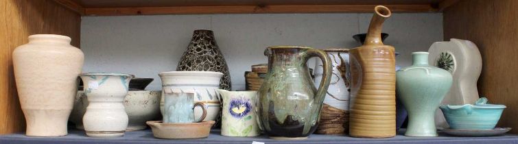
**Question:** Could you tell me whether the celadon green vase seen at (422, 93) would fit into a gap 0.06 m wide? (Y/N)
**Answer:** N

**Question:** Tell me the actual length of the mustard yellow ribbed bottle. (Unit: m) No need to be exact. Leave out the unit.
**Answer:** 0.4

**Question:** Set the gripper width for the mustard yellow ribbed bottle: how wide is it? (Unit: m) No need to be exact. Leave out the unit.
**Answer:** 0.1

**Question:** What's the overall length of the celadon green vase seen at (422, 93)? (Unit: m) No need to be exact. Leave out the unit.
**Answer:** 0.2

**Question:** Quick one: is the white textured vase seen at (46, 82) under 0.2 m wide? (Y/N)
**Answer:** Y

